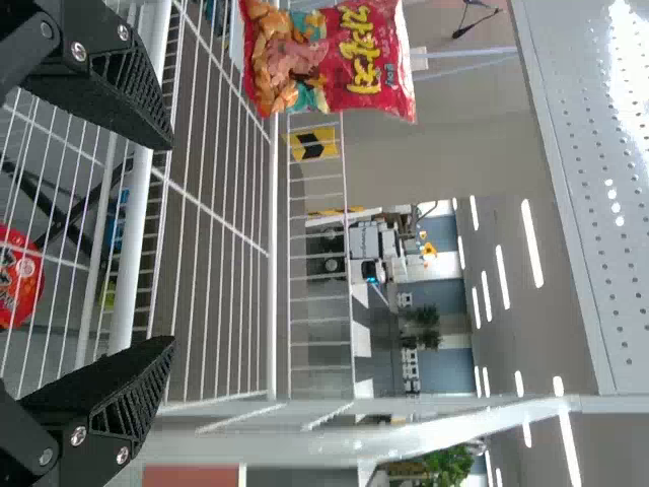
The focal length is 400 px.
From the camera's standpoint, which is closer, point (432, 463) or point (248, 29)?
point (248, 29)

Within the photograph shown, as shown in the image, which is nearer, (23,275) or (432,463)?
(23,275)

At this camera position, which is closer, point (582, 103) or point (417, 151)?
point (582, 103)

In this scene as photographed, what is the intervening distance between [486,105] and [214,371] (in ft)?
5.158

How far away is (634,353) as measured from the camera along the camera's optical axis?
0.390 m

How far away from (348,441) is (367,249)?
14.261ft

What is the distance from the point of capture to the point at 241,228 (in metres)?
0.447

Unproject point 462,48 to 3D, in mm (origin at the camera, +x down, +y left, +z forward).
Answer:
(-828, -572, 1698)

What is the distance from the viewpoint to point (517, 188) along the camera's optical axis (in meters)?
2.185

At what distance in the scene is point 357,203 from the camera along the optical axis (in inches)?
92.06

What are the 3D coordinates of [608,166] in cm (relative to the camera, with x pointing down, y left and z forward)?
(-8.5, -31.8, 45.0)

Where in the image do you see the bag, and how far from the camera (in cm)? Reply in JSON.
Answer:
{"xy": [329, 56], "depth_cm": 47.6}

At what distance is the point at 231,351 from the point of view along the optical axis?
392mm

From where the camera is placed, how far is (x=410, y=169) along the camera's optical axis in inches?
76.89

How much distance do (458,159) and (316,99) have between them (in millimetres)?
1505

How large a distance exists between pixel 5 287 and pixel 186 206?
0.339 m

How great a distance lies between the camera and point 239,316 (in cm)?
42.0

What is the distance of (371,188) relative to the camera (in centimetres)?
214.2
